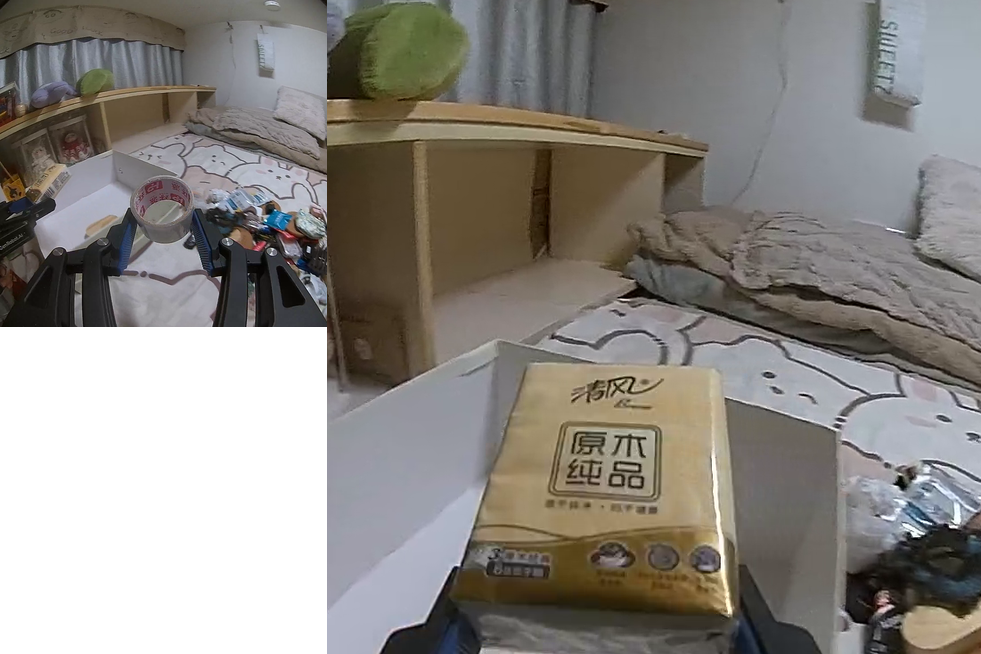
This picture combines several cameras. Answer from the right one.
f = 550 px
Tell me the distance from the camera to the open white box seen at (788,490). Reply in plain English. The estimated depth of the open white box seen at (788,490) from the camera is 0.364m.
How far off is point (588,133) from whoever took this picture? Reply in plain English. The range from the camera to point (588,133) is 0.747m.
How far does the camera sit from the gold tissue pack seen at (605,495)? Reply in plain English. The gold tissue pack seen at (605,495) is at a depth of 0.106m.
